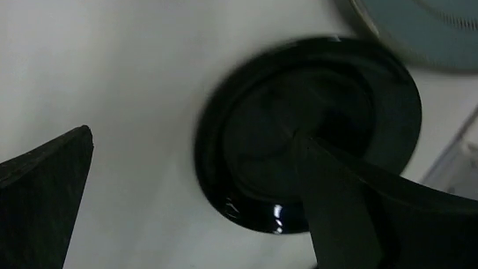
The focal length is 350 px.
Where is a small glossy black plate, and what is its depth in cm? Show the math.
Position in the image: (340, 90)
Opposite edges: (203, 191), (404, 68)
Span in the image = sqrt((404 - 203)^2 + (191 - 68)^2) = 236 px
Physical span ≈ 14.7 cm
Depth = focal length * physical span / span in the image = 350 * 14.7 / 236 = 21.8 cm
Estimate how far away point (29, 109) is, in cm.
20.4
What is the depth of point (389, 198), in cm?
7.5
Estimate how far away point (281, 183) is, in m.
0.242
